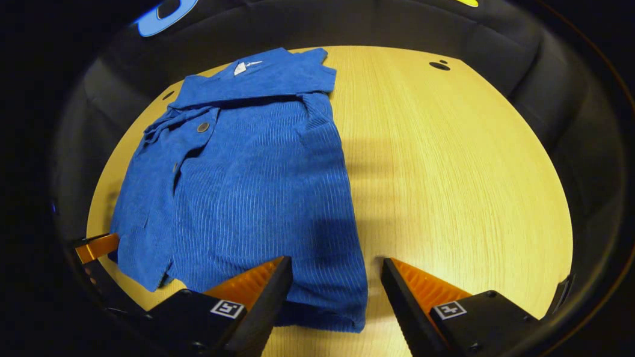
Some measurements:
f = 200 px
**Question:** Along the optical axis, what's the offset from pixel (222,151) to the collar @ (261,79)?
**Answer:** about 97 mm

**Question:** Check whether the distance from the camera to pixel (194,206) is below 70 mm. Write 1 for yes and 0 for no.
**Answer:** 0

**Question:** Looking at this photo, what's the depth of pixel (254,187)?
**Answer:** about 180 mm

**Question:** pixel (232,282) vs pixel (432,315), which is further away
**Answer:** pixel (232,282)

**Question:** Give the depth of pixel (455,76) relative to the camera.
**Answer:** about 309 mm

**Question:** Range to pixel (281,53)?
**Answer:** about 412 mm

